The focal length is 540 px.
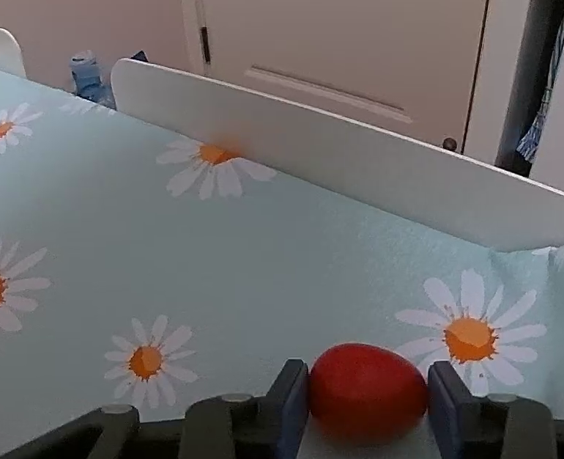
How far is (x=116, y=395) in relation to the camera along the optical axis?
17.8 centimetres

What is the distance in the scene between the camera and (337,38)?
1236mm

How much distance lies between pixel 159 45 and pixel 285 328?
1.404 metres

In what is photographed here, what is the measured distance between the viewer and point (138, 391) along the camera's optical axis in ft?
0.587

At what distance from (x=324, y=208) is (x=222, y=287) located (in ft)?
0.184

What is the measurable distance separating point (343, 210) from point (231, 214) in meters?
0.048

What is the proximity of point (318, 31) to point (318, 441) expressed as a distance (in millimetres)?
1225

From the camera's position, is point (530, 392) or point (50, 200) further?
point (50, 200)

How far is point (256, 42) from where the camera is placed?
138.8 cm

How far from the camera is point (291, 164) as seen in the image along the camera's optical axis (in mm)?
243

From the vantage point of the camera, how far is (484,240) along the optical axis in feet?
0.673

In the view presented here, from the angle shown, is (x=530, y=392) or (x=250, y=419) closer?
(x=250, y=419)

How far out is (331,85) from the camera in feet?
4.404

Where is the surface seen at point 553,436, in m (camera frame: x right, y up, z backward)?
(0.043, -0.034, -0.076)

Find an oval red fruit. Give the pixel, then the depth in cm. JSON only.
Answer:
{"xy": [368, 391], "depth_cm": 13.7}

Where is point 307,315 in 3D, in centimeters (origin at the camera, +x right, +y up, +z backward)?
(0.9, -3.1, -19.5)

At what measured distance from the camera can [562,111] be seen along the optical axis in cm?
22.9

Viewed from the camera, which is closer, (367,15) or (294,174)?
(294,174)
